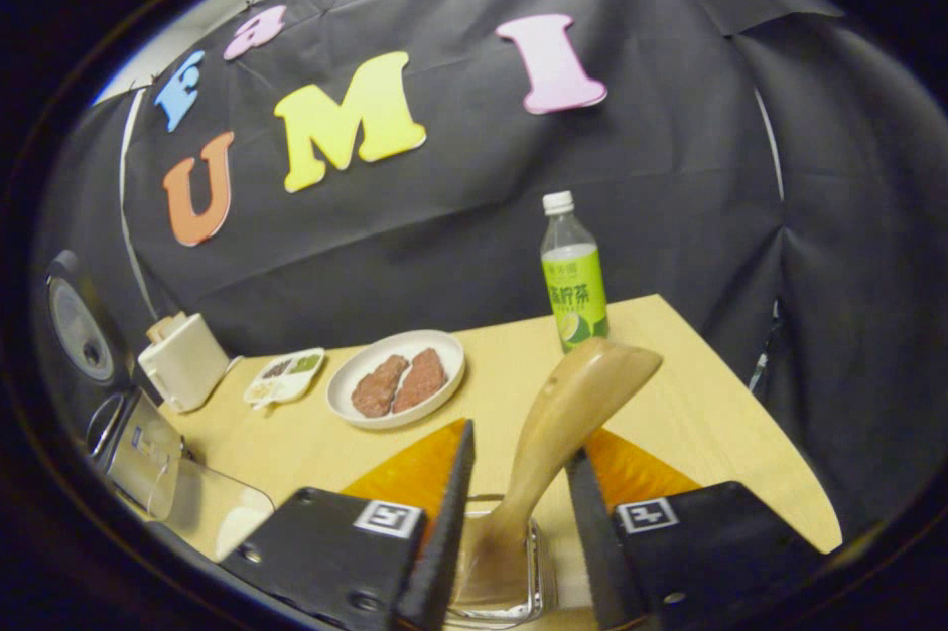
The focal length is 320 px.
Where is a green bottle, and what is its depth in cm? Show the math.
Position in the image: (571, 255)
Opposite edges: (544, 275), (600, 266)
Size in pixels = √((600 - 544)² + (275 - 266)²) = 57 px
Actual size ≈ 5.9 cm
Distance = focal length · actual size / size in pixels = 320 · 5.9 / 57 = 33.1 cm
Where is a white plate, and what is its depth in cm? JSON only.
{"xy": [410, 342], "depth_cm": 48.2}
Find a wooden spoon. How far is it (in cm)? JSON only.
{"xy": [606, 370], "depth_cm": 9.1}
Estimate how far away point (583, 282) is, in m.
0.324
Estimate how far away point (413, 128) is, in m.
0.542
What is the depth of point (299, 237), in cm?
58.3
